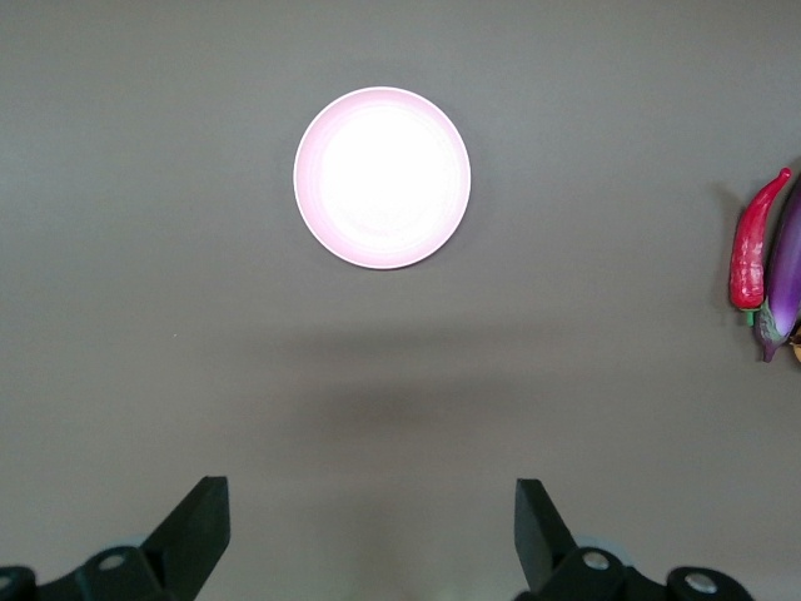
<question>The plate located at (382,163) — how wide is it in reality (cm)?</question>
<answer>20.1 cm</answer>
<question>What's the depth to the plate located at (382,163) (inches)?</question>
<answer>22.0 in</answer>
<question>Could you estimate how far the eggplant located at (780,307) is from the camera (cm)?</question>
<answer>54.9 cm</answer>
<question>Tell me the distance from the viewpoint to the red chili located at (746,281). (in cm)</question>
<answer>55.1 cm</answer>
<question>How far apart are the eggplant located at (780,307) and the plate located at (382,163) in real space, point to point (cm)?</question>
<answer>48.4 cm</answer>
